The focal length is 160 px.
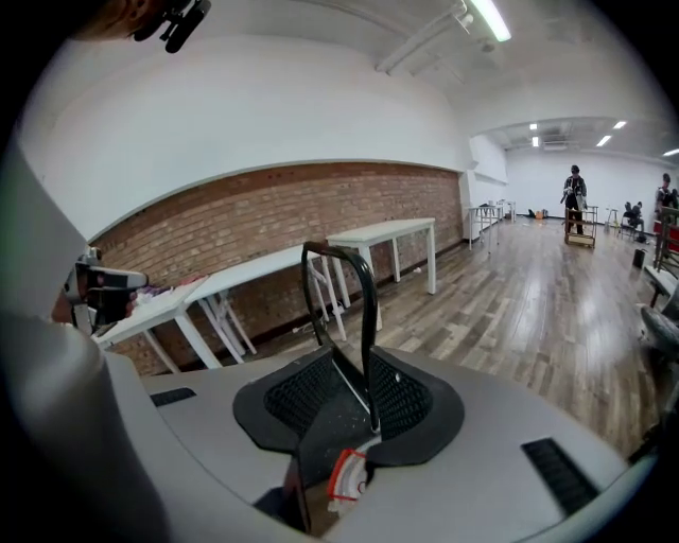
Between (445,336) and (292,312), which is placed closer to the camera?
(445,336)

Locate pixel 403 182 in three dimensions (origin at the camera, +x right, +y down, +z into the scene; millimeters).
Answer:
(692, -1094, 1768)

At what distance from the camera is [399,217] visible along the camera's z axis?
1830 millimetres

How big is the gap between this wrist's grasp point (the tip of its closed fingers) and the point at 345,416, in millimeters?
684

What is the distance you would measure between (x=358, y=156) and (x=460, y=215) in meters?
2.473

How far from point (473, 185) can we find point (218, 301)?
13.650 feet

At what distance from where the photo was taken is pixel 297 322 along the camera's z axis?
4.794ft

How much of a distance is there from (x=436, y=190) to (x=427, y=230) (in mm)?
1371

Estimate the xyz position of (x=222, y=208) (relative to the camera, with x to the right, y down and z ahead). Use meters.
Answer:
(-0.944, -0.478, 0.983)

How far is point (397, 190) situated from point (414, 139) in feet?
2.375

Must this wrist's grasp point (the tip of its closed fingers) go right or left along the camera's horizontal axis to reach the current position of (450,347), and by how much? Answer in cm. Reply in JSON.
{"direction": "right", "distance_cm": 67.8}

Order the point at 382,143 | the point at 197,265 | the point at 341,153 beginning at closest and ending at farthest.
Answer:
the point at 197,265
the point at 341,153
the point at 382,143

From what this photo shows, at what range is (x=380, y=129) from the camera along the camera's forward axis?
1.324 meters

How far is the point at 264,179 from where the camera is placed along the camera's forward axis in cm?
108.9

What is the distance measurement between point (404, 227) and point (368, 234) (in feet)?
0.976

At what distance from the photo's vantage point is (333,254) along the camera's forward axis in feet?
1.232

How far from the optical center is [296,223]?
128.9cm

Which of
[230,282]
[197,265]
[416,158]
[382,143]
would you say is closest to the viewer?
[230,282]

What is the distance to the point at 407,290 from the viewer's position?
169.2cm

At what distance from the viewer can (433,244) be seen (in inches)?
52.58

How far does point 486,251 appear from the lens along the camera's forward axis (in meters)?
2.157

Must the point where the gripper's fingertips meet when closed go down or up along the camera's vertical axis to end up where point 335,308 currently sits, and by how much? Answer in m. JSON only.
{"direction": "down", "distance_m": 0.197}

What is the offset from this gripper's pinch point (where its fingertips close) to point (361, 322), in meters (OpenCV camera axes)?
(0.129, 0.398, 1.258)

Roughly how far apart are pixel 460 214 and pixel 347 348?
3.117m

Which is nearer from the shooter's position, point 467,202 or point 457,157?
point 457,157

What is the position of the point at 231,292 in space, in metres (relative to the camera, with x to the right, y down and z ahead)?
(-0.936, 0.167, 1.130)
